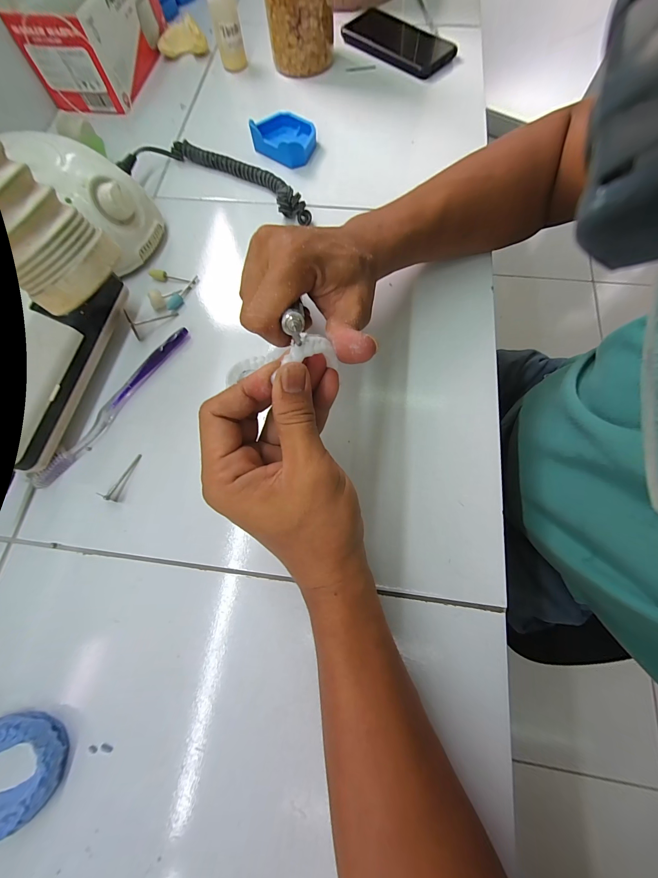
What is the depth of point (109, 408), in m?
0.280
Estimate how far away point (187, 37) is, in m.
0.452
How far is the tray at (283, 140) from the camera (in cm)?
39.1
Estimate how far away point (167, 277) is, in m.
0.332
